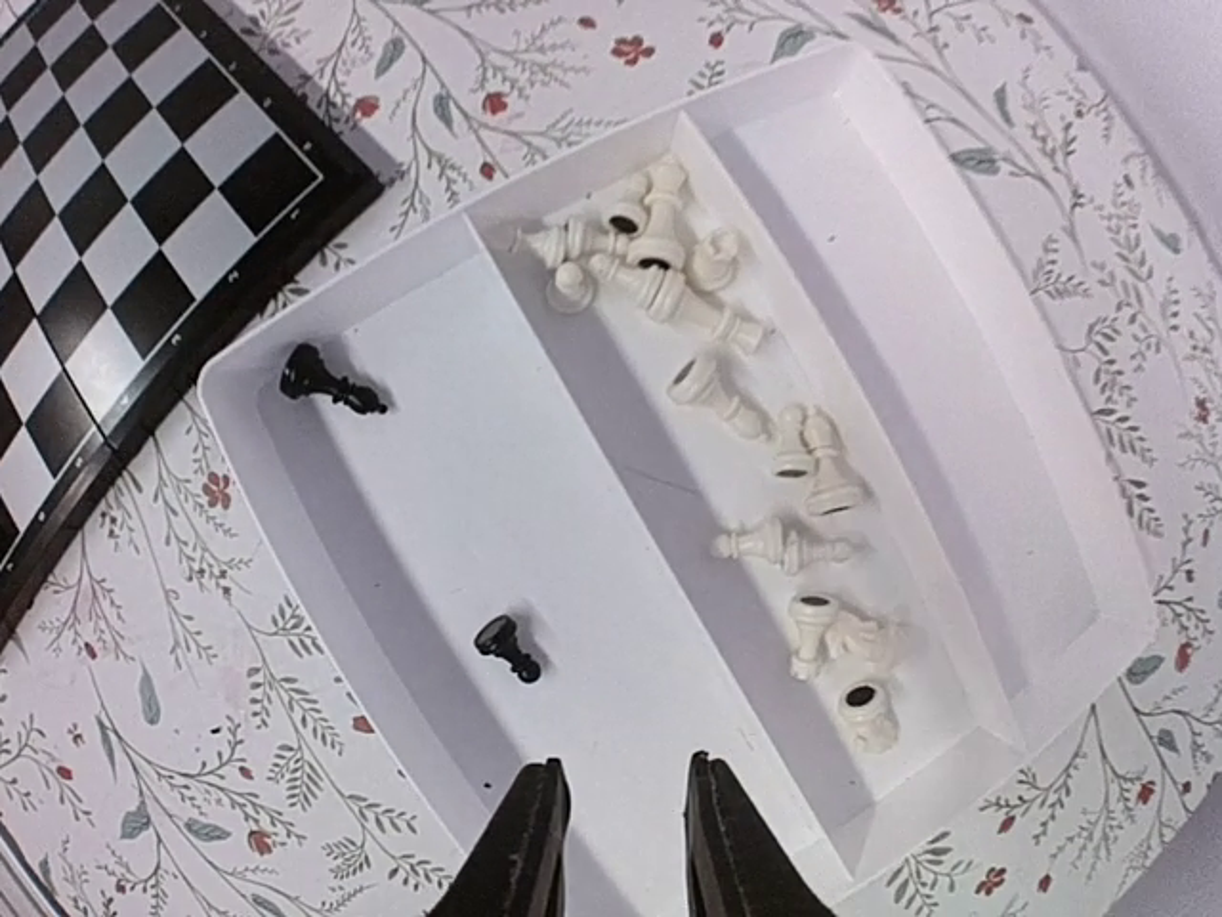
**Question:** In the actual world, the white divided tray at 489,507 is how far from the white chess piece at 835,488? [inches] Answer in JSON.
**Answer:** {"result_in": 4.6}

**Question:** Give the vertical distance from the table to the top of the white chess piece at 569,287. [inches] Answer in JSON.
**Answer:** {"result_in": 0.9}

